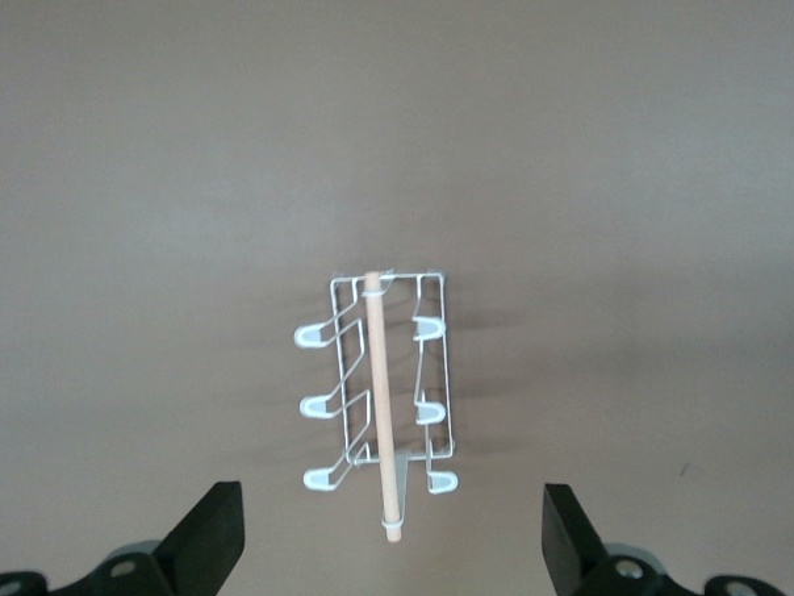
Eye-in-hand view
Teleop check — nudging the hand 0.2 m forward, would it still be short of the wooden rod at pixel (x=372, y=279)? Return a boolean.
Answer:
true
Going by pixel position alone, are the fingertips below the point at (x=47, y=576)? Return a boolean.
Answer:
false
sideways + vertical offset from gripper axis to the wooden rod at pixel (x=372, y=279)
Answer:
left: 3.4 cm, up: 7.4 cm
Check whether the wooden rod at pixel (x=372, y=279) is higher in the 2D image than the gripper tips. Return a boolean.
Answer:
true
